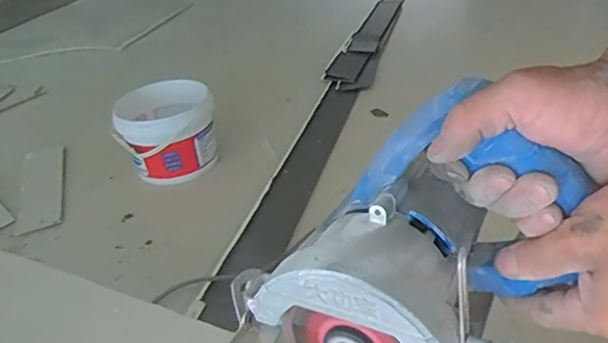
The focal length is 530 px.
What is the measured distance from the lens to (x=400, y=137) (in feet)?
1.07

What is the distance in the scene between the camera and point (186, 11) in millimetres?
2449

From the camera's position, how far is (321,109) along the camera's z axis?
148.7cm

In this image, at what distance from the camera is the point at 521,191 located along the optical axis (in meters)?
0.30

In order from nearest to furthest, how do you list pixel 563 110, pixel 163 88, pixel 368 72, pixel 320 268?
1. pixel 563 110
2. pixel 320 268
3. pixel 163 88
4. pixel 368 72

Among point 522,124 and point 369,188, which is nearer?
point 522,124

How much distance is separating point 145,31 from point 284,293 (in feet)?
7.12

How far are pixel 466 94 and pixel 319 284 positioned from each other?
0.13m

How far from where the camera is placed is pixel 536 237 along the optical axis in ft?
1.01

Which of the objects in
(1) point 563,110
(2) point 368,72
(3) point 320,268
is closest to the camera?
(1) point 563,110

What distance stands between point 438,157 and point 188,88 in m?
1.16

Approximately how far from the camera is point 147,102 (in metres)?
1.29

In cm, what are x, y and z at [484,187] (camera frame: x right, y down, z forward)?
(10.4, 0.9, 30.7)

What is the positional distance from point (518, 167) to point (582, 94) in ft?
0.17

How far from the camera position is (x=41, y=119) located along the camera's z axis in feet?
5.38

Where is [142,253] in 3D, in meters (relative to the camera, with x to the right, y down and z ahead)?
(-0.322, 0.163, 1.065)

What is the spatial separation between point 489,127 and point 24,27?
2.67 m

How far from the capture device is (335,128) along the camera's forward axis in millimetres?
1404

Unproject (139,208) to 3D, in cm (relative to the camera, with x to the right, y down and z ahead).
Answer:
(-37.0, 8.3, 120.4)

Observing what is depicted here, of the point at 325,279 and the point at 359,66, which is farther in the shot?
the point at 359,66

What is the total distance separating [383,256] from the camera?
0.992 feet

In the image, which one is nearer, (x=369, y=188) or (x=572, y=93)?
(x=572, y=93)

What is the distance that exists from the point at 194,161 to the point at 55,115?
0.67m
